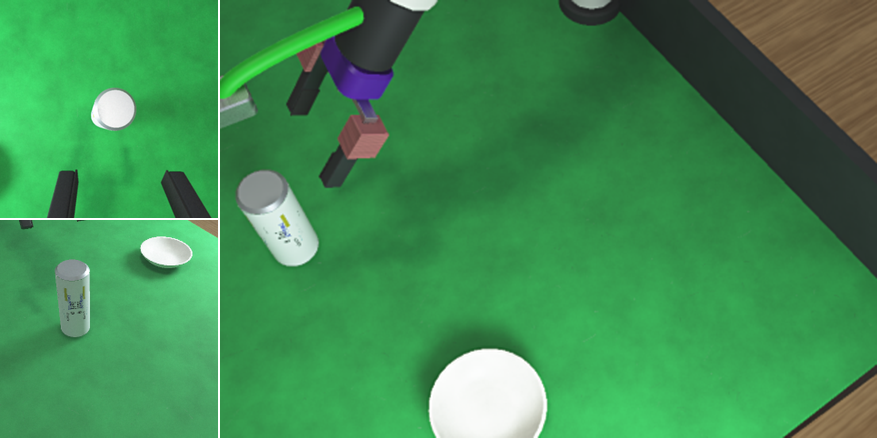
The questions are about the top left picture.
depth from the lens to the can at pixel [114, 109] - 16.8 centimetres.
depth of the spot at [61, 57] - 30.0 centimetres.
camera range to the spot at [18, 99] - 27.7 centimetres.
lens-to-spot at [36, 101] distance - 28.2 centimetres.
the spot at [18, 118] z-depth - 27.2 centimetres.
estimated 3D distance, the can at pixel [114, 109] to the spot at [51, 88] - 18.1 centimetres.
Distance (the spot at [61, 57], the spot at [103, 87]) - 10.8 centimetres.
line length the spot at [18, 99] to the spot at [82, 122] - 13.8 centimetres.
